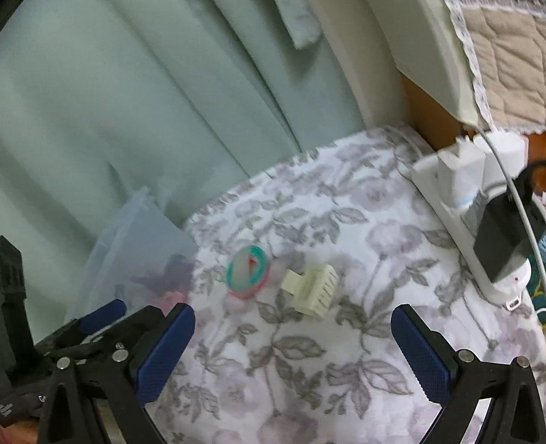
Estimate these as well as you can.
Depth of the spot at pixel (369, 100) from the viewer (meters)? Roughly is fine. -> roughly 0.35 m
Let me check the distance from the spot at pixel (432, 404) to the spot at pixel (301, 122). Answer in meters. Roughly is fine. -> roughly 0.42 m
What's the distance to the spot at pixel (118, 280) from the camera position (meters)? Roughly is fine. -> roughly 0.26 m
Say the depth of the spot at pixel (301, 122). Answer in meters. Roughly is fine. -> roughly 0.38 m
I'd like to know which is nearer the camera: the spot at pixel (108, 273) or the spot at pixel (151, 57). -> the spot at pixel (108, 273)
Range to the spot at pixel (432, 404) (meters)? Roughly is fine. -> roughly 0.11 m
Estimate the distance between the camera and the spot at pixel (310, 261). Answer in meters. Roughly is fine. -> roughly 0.28 m
